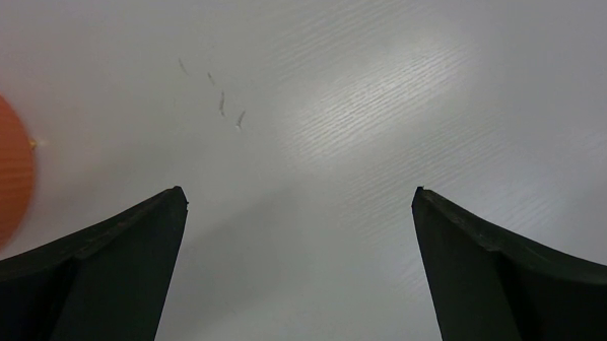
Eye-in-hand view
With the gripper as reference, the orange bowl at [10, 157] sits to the left.
